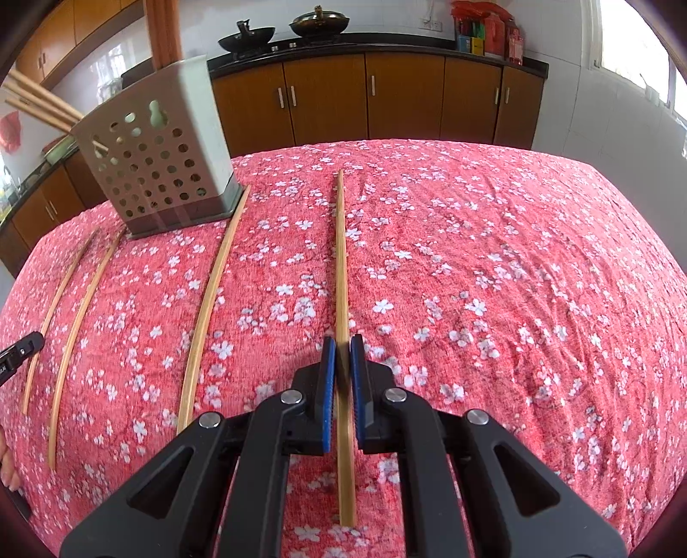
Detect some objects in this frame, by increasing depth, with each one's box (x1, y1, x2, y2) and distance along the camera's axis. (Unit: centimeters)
- white perforated utensil holder: [72, 56, 242, 237]; 14.9 cm
- brown wooden cabinet: [493, 67, 544, 149]; 99.7 cm
- brown wooden cabinet: [213, 64, 295, 156]; 100.2 cm
- brown wooden cabinet: [440, 58, 502, 144]; 103.0 cm
- brown wooden cabinet: [283, 54, 367, 145]; 103.1 cm
- brown wooden cabinet: [365, 52, 445, 139]; 104.5 cm

